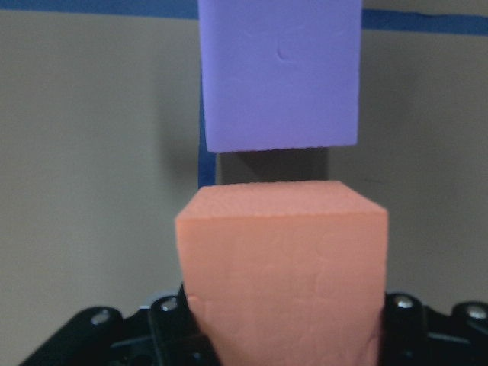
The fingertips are 5.5 centimeters off the tabletop.
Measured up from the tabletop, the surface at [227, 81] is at 6.5 centimeters.
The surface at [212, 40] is 6.5 centimeters above the tabletop.
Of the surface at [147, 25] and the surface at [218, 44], the surface at [147, 25] is lower.
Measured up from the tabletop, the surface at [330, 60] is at 6.4 centimeters.
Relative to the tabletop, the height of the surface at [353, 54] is 6.4 centimeters.
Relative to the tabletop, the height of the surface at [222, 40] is 6.5 centimeters.
